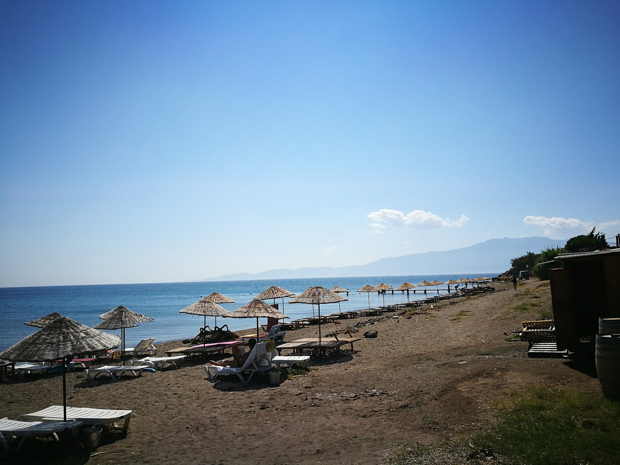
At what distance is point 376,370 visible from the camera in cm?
1005

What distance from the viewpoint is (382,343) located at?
49.5 feet

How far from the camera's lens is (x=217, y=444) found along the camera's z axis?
19.3 ft

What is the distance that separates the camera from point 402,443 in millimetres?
5211

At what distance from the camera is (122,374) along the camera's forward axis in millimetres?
12320

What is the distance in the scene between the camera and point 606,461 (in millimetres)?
4012

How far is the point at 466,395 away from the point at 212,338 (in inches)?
501

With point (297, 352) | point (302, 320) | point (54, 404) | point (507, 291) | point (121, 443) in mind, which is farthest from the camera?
point (507, 291)

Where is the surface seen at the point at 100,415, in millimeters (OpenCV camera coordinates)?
(-3464, 3028, 6418)

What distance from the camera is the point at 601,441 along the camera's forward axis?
14.4ft

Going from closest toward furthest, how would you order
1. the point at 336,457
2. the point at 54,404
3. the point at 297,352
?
the point at 336,457, the point at 54,404, the point at 297,352

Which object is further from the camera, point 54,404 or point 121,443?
point 54,404

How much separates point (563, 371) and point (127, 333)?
3102cm

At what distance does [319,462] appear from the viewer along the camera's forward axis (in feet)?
16.2

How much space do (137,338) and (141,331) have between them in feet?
15.1

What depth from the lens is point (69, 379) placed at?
12.2 meters

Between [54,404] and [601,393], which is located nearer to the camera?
[601,393]

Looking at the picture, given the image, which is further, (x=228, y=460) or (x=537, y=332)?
(x=537, y=332)

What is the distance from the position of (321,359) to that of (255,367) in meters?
3.08

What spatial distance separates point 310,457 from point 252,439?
129 cm

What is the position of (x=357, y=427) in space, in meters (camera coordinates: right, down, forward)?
(0.73, 3.04, 6.02)

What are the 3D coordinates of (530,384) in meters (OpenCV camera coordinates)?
(3.82, 2.63, 6.71)

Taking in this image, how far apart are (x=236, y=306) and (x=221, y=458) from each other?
63.9 metres
